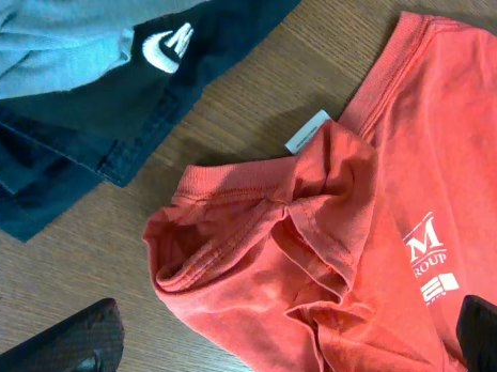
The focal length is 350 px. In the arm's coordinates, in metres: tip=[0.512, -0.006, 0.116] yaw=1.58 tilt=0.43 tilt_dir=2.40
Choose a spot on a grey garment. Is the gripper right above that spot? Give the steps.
Grey garment: at (33, 47)
Where the gripper would land: (236, 229)
Offset right in the image ≈ -0.072 m
Offset up in the image ≈ 0.077 m
Image right, in the arm's axes = (cos(yaw), sin(yaw)) = (cos(1.58), sin(1.58)) = (-0.009, 1.000)
Image up, in the arm's axes = (-sin(yaw), cos(yaw)) = (-1.000, -0.009)
Move = offset right × image right + offset up × image up = -0.072 × (-0.009, 1.000) + 0.077 × (-1.000, -0.009) = (-0.076, -0.073) m
New position = tip + move = (0.512, -0.006) + (-0.076, -0.073) = (0.436, -0.079) m
Length of the move = √((-0.076)² + (-0.073)²) = 0.105 m
Lined up (within 0.02 m)? 0.105 ≥ 0.02, so no
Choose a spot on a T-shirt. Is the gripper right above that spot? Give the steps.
T-shirt: at (326, 247)
Where the gripper would land: (236, 229)
Offset right in the image ≈ 0.046 m
Offset up in the image ≈ -0.008 m
Image right, in the arm's axes = (cos(yaw), sin(yaw)) = (cos(1.58), sin(1.58)) = (-0.009, 1.000)
Image up, in the arm's axes = (-sin(yaw), cos(yaw)) = (-1.000, -0.009)
Move = offset right × image right + offset up × image up = 0.046 × (-0.009, 1.000) + (-0.008) × (-1.000, -0.009) = (0.008, 0.046) m
New position = tip + move = (0.512, -0.006) + (0.008, 0.046) = (0.520, 0.040) m
Length of the move = √(0.008² + 0.046²) = 0.047 m
Lined up (within 0.02 m)? 0.047 ≥ 0.02, so no
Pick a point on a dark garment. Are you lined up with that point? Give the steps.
Dark garment: at (29, 164)
Where the gripper would land: (236, 229)
Offset right in the image ≈ -0.093 m
Offset up in the image ≈ 0.036 m
Image right, in the arm's axes = (cos(yaw), sin(yaw)) = (cos(1.58), sin(1.58)) = (-0.009, 1.000)
Image up, in the arm's axes = (-sin(yaw), cos(yaw)) = (-1.000, -0.009)
Move = offset right × image right + offset up × image up = -0.093 × (-0.009, 1.000) + 0.036 × (-1.000, -0.009) = (-0.035, -0.093) m
New position = tip + move = (0.512, -0.006) + (-0.035, -0.093) = (0.477, -0.099) m
Length of the move = √((-0.035)² + (-0.093)²) = 0.099 m
Lined up (within 0.02 m)? 0.099 ≥ 0.02, so no
